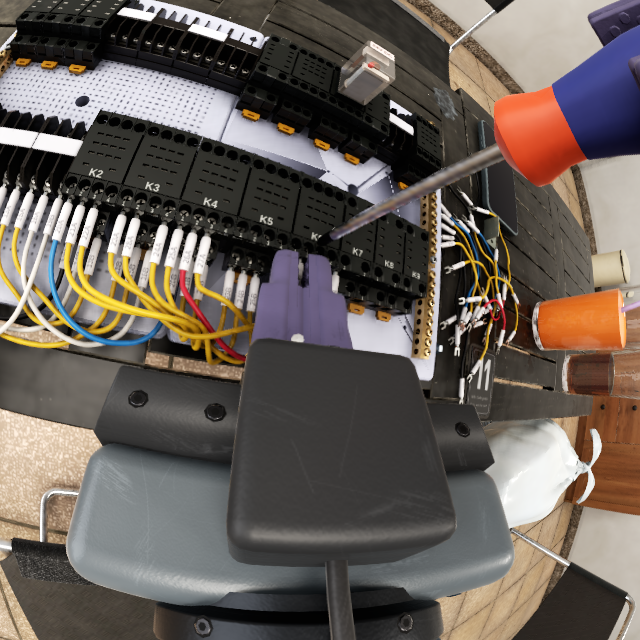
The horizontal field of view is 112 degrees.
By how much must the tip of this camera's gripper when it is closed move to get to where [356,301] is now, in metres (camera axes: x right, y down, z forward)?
(0.032, 0.010, 0.036)

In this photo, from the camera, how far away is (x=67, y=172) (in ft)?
0.33

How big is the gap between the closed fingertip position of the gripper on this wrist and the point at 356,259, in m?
0.03

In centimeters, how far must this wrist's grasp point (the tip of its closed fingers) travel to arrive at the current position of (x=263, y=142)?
9.4

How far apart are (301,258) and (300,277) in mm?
10

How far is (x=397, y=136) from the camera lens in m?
0.21

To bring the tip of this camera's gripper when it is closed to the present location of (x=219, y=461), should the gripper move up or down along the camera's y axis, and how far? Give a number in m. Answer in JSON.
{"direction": "down", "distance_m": 0.049}

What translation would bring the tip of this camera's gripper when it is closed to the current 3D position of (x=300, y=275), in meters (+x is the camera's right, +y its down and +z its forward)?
(0.001, -0.001, 0.002)

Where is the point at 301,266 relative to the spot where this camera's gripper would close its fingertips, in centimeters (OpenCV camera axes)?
(0.2, -0.6, 0.3)

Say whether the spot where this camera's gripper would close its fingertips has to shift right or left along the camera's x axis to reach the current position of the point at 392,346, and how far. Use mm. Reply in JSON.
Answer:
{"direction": "right", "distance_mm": 59}

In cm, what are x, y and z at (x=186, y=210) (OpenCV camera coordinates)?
(-6.0, -5.0, 13.5)

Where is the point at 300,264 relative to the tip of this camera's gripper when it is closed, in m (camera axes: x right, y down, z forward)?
(0.001, -0.007, 0.003)

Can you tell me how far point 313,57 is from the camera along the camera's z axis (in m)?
0.17

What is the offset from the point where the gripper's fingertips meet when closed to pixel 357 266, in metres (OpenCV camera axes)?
(0.030, -0.007, 0.012)

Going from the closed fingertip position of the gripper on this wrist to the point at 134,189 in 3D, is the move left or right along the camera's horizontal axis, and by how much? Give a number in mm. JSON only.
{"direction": "left", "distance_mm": 67}

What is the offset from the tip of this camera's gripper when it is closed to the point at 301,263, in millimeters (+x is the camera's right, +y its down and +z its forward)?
(2, -7, 3)

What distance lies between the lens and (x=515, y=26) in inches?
44.23

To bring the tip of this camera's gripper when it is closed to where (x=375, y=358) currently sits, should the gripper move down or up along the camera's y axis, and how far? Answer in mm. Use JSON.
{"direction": "down", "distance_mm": 28}
